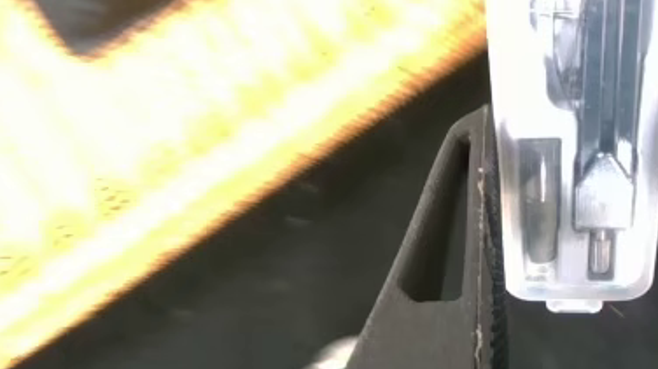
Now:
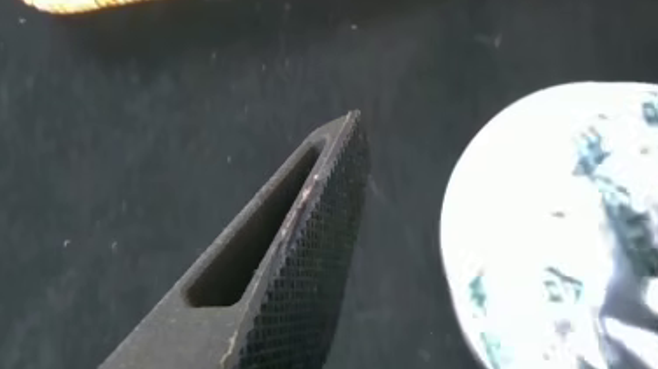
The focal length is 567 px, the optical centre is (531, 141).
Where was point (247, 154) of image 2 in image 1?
out of view
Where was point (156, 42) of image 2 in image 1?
out of view
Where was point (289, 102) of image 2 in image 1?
out of view
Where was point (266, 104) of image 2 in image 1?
out of view
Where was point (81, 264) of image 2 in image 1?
out of view
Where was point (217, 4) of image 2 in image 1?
[87, 330]
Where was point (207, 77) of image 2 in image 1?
out of view
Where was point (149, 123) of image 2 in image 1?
out of view
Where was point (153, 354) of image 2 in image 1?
on the gripper
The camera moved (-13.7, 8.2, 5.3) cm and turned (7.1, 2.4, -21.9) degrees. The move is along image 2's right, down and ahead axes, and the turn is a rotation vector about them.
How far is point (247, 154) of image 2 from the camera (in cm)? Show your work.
Match in image 1: out of view, so can't triangulate
Depth: about 18.9 cm
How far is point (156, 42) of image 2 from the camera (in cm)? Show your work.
Match in image 1: out of view, so can't triangulate
Depth: about 19.6 cm
